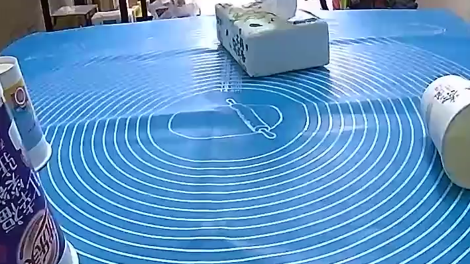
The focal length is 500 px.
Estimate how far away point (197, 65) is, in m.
0.530
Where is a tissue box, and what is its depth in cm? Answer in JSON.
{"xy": [266, 43], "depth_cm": 47.2}
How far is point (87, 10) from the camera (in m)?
0.959
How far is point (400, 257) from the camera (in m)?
0.263
